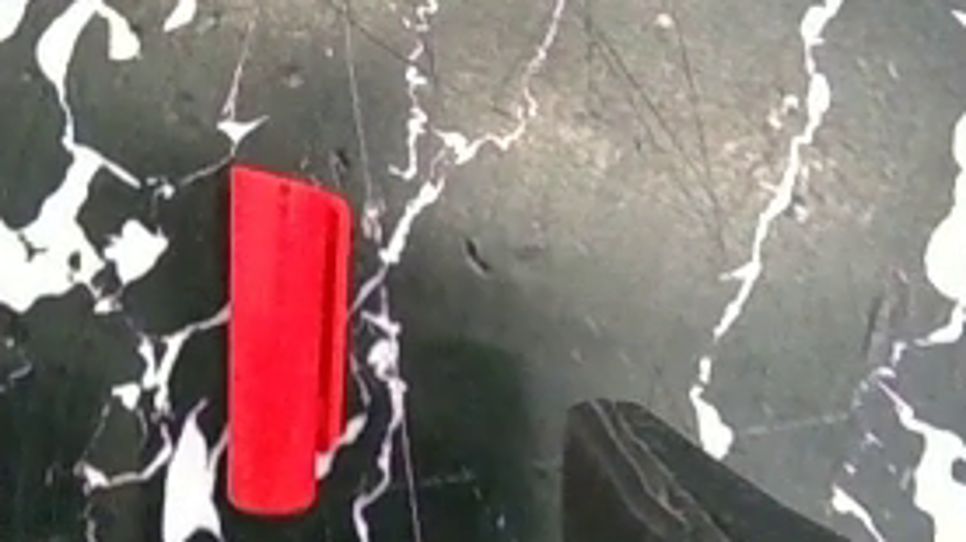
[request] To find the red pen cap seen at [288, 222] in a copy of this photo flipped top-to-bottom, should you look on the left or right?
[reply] left
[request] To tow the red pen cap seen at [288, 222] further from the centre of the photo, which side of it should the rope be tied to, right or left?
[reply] left
